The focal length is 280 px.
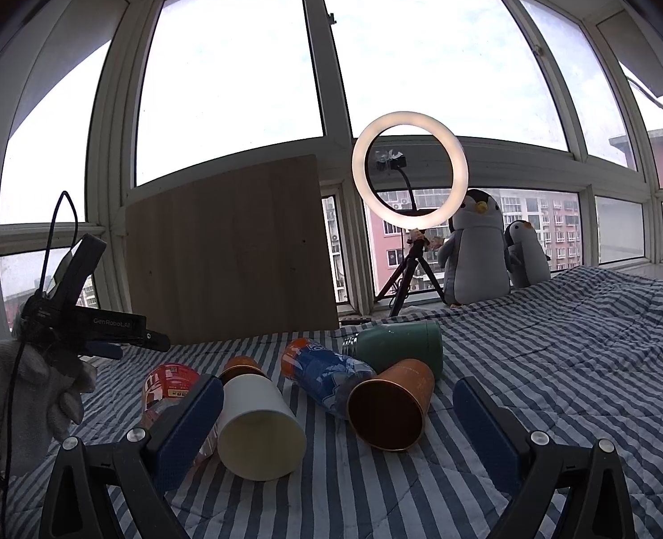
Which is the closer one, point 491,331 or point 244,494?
point 244,494

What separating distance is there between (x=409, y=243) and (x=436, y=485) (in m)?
0.519

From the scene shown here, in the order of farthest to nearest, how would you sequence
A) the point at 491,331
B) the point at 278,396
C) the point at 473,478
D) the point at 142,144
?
the point at 142,144
the point at 491,331
the point at 278,396
the point at 473,478

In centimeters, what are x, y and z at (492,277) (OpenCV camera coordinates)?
(38.8, 1.2, 58.7)

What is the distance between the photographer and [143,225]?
616 millimetres

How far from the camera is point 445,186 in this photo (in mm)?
632

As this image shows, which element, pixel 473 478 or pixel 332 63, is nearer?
pixel 473 478

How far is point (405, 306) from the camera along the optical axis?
693mm

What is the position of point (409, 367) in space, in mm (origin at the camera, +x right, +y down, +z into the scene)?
(77, 95, 253)

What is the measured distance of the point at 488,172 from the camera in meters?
0.655

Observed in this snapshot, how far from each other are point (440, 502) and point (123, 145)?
41.70 inches

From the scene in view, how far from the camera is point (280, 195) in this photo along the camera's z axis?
60.9 cm

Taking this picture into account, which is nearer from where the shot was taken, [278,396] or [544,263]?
[278,396]

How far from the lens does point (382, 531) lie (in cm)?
11.8

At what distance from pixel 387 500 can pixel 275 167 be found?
0.640 metres

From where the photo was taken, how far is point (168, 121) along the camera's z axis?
0.651 metres

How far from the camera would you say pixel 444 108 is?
2.201ft

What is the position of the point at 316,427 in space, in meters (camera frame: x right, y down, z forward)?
(-0.016, 0.165, 0.257)

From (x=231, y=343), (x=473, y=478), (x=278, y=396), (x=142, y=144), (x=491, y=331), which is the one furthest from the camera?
(x=142, y=144)

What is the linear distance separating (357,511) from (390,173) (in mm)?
619

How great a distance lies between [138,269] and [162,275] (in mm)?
93

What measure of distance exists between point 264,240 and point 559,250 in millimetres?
977

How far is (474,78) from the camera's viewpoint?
66.1 centimetres
